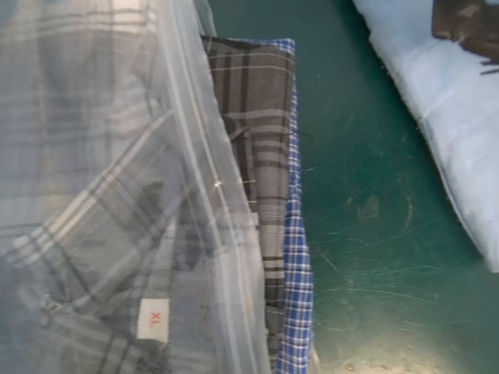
1. If the gripper and the white size tag at pixel (153, 318) were listed in the camera's left-to-right order, would the white size tag at pixel (153, 318) come last? Format: JSON
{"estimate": "no"}
2. Which side of the white size tag at pixel (153, 318) would you tap to send it away from the middle of the picture, left or right? Format: JSON
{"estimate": "right"}
